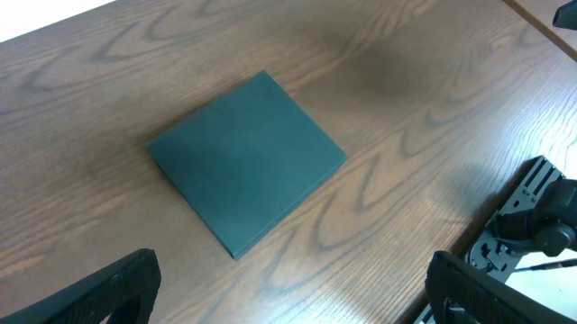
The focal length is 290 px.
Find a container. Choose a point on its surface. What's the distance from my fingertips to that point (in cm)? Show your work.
Where the fingertips would meet: pixel (287, 266), depth ≈ 9.5 cm
Container: pixel (245, 157), depth ≈ 38.4 cm
Forward = object depth − fingertip depth = 38.4 − 9.5 = 28.9 cm
Right of the fingertips ≈ -5.8 cm
Down from the fingertips ≈ -4.0 cm
Total distance = √(forward² + right² + down²) = √(28.9² + (-5.8)² + (-4.0)²) = 29.7 cm
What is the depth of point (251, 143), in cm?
39.3
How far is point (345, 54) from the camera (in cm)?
59.3
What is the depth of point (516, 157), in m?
0.576
